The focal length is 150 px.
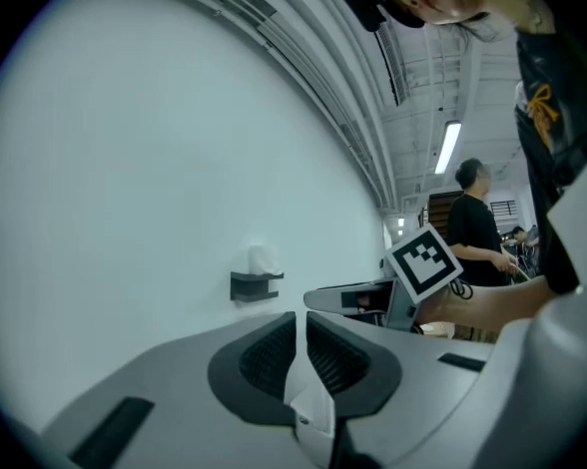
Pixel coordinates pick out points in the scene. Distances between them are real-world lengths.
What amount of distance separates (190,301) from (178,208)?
27.5cm

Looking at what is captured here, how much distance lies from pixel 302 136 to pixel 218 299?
3.642 ft

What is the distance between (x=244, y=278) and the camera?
45.0 cm

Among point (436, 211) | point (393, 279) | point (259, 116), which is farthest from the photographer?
point (436, 211)

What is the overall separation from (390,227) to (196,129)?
20.555 ft

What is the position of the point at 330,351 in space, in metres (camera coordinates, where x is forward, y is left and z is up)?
(0.072, -0.021, -0.068)

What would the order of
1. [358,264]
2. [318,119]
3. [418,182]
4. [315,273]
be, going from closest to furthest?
1. [315,273]
2. [318,119]
3. [358,264]
4. [418,182]

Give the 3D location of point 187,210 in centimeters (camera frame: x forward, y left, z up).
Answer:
(39.6, 31.6, 7.3)

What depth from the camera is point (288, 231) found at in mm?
756

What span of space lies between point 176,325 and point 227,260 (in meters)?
0.26

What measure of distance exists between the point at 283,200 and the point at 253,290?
45.1 centimetres

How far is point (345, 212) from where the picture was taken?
1.52m

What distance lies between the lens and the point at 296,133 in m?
0.92

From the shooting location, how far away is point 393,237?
565.1cm

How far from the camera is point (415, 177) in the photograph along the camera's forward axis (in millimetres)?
2565

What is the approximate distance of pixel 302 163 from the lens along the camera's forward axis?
935 mm

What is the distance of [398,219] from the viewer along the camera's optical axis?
4.60 meters

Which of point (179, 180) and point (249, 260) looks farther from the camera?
point (249, 260)

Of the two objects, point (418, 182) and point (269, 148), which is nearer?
point (269, 148)

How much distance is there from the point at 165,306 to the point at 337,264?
3.855 ft

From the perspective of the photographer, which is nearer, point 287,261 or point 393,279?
point 393,279

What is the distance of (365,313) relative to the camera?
167 millimetres

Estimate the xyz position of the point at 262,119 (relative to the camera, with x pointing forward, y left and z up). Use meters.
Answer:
(0.668, 0.167, 0.601)
